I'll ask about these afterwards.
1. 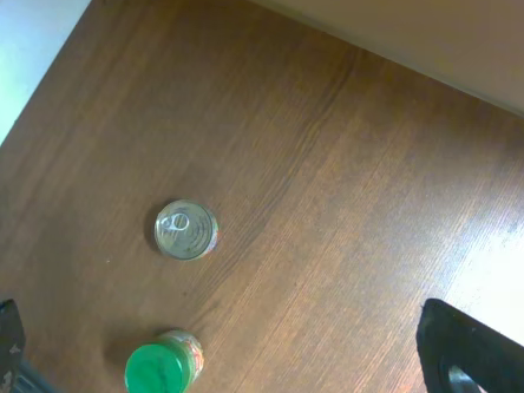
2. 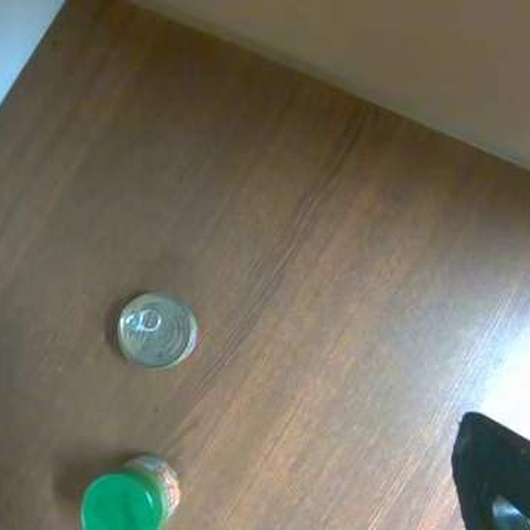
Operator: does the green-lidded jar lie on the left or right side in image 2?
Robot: Left.
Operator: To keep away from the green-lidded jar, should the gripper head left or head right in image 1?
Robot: Right.
